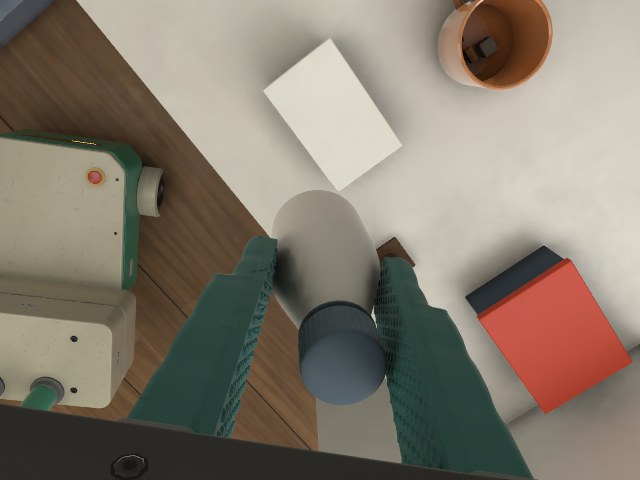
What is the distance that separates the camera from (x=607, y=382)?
741mm

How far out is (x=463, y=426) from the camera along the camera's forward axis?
104mm

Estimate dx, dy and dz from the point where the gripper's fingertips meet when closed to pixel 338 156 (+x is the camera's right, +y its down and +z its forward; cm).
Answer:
(1.8, -10.8, 36.0)

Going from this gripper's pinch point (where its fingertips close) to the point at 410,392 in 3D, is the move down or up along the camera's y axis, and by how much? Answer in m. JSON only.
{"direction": "down", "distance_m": 0.024}

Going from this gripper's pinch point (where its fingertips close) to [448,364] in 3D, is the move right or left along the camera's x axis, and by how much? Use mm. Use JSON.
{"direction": "right", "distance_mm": 30}

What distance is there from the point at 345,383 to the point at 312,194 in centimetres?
12.1

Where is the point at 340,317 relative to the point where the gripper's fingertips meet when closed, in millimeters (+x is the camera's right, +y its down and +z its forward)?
(3, 9, -56)

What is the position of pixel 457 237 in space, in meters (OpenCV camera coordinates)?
(0.188, -0.003, 0.691)

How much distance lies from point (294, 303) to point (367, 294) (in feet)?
0.086

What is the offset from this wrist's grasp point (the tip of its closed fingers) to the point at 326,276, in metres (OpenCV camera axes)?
(0.000, -0.001, -0.030)

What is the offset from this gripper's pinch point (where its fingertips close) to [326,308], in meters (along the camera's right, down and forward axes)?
(-0.001, 0.007, -0.050)

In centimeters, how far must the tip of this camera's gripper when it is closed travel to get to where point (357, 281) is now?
3.0

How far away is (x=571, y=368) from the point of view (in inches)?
26.83

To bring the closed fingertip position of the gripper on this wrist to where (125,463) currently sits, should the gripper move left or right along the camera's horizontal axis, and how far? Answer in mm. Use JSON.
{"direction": "left", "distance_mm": 28}

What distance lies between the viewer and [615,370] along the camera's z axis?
0.686m

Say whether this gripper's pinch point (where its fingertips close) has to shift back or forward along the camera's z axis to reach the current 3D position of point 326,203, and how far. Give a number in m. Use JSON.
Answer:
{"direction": "forward", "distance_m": 0.026}

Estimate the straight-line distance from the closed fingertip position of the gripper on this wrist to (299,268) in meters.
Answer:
0.023

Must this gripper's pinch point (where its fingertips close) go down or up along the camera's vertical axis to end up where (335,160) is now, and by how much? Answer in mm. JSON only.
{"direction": "up", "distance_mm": 103}

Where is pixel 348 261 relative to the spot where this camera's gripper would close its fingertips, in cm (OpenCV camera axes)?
(0.8, -0.6, -2.1)
